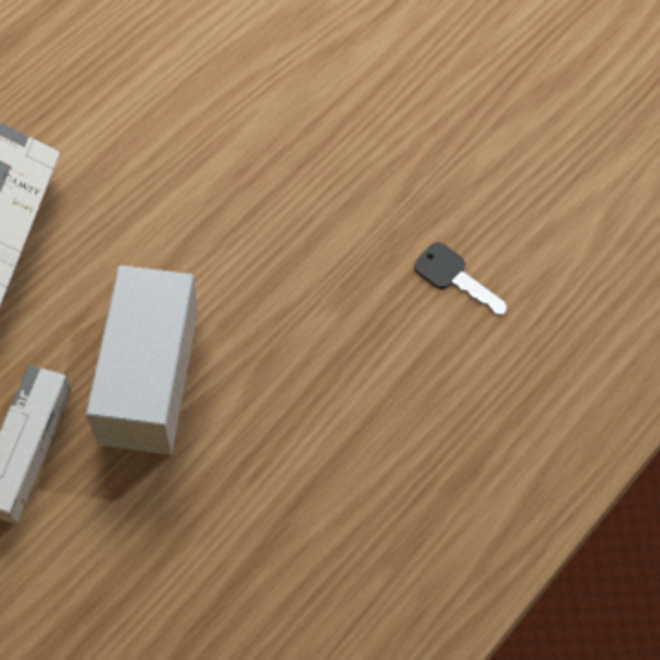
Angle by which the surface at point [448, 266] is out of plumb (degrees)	90°
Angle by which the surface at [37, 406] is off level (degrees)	0°
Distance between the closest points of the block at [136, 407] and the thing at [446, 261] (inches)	5 in
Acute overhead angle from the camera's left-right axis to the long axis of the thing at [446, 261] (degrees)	40°
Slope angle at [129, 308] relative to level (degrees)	0°
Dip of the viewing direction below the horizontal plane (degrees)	64°
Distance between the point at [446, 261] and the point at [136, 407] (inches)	8 in
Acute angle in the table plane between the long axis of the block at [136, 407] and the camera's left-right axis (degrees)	84°
